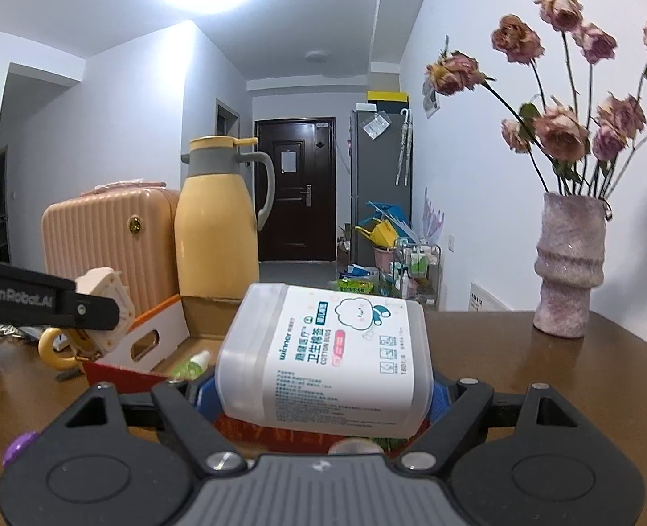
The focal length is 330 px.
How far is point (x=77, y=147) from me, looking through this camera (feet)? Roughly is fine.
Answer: around 8 feet
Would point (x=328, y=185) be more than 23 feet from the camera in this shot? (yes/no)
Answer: no
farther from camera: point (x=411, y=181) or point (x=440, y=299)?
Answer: point (x=411, y=181)
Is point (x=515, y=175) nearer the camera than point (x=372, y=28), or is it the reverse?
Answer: point (x=515, y=175)
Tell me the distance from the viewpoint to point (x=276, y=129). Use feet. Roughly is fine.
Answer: around 15 feet
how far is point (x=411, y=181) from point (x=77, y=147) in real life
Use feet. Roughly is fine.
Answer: around 11 feet
